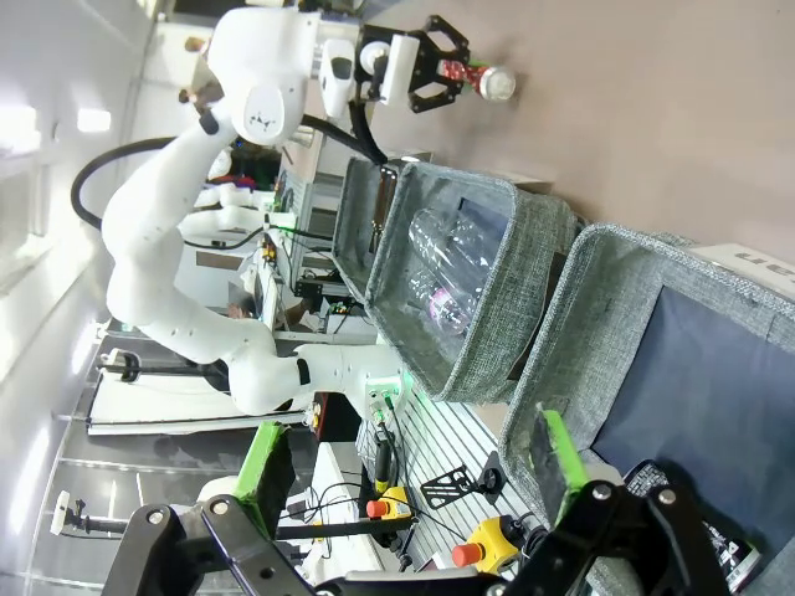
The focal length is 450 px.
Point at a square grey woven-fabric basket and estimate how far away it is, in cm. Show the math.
Position in the image: (470, 371)
Opposite edges: (424, 392), (497, 179)
Apparent size = sqrt((497 - 424)**2 + (392 - 179)**2) = 225 px
True size ~ 22.0 cm
Depth = focal length * true size / apparent size = 450 * 22.0 / 225 = 44.0 cm
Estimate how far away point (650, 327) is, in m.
0.327
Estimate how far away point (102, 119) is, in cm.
346.4
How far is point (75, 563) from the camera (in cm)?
209.5
